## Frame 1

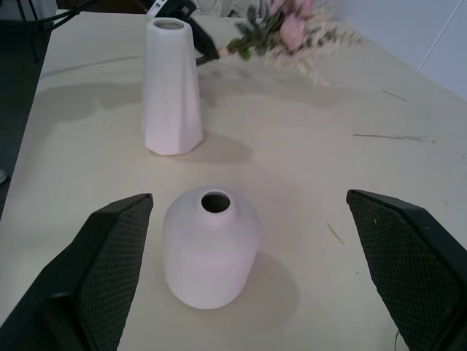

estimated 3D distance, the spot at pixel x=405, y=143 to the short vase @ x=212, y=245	385 mm
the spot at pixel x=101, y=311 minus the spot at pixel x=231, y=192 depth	-129 mm
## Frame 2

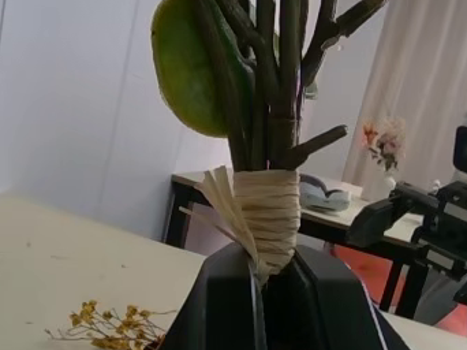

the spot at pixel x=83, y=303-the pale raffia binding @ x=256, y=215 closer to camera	the pale raffia binding @ x=256, y=215
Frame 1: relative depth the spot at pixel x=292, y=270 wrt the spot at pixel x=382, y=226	171 mm
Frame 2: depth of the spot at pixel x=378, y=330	68 mm
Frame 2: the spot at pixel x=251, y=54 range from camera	99 mm
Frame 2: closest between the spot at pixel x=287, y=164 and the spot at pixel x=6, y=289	the spot at pixel x=287, y=164
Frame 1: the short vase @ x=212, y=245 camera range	180 mm
